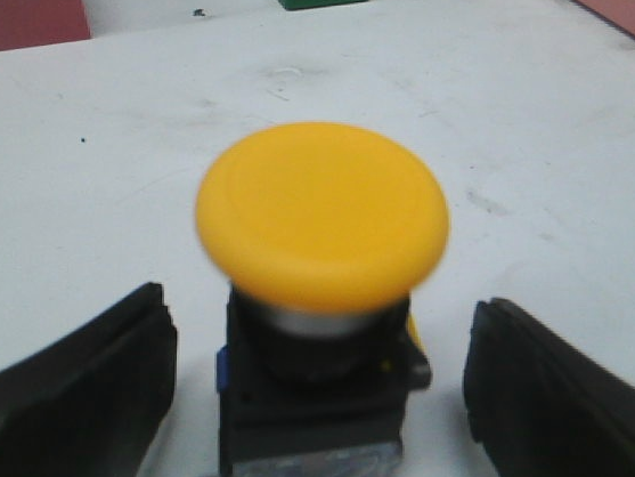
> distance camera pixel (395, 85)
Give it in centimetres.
24.0
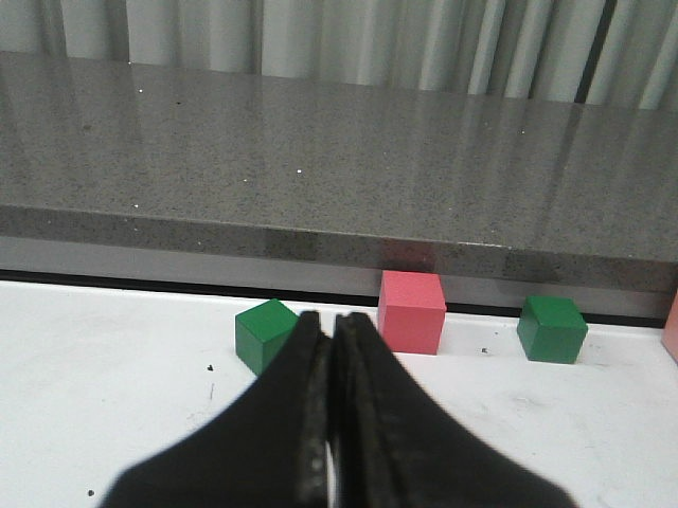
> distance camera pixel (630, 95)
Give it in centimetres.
111.8
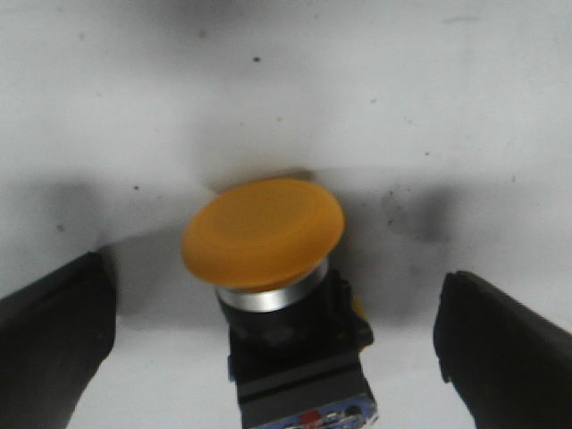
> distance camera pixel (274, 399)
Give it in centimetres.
9.9
